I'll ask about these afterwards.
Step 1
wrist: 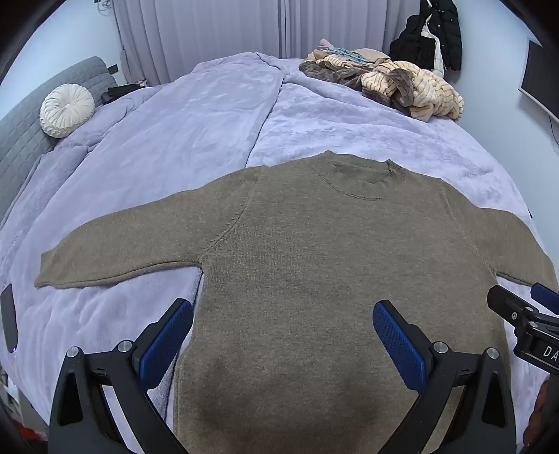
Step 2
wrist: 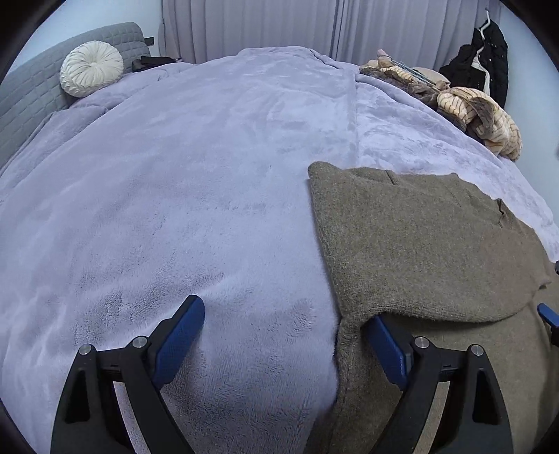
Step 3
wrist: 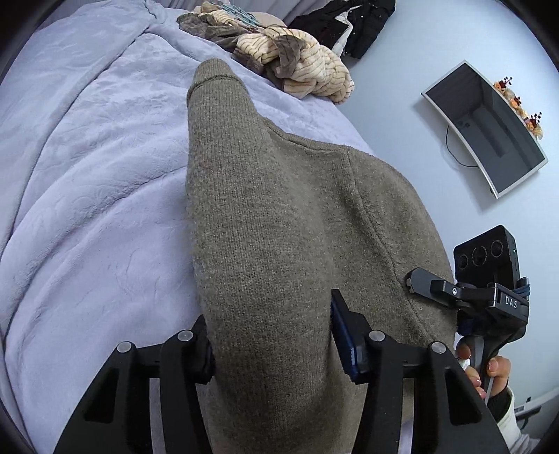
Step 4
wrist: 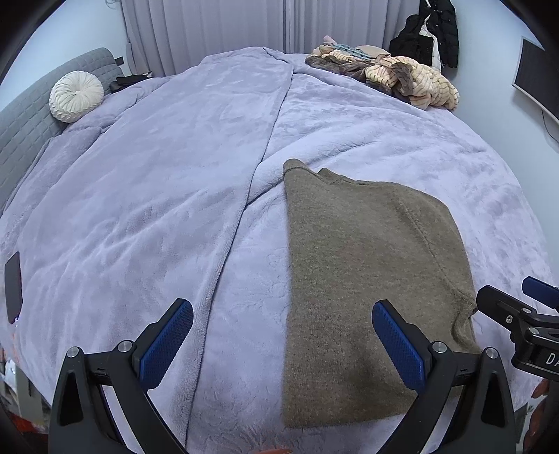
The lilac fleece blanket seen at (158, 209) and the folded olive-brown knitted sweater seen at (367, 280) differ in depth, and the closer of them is the folded olive-brown knitted sweater.
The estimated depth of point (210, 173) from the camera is 32.4 centimeters.
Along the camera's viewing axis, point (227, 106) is 45.3 centimeters out.
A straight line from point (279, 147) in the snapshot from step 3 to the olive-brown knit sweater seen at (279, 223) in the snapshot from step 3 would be 13.3 centimeters long.
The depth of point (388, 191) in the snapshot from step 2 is 16.5 centimeters.
